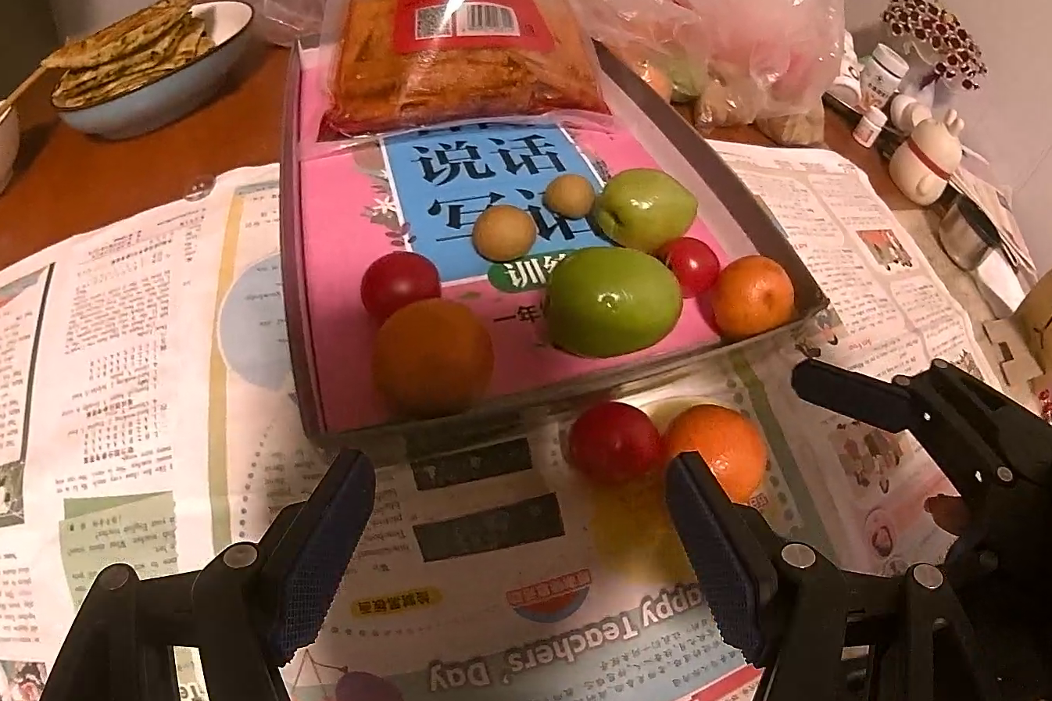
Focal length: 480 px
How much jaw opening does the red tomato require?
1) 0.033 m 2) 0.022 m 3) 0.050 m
1
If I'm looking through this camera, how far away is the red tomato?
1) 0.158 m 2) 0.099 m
1
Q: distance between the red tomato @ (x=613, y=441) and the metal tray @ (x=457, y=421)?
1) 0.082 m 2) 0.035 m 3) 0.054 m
3
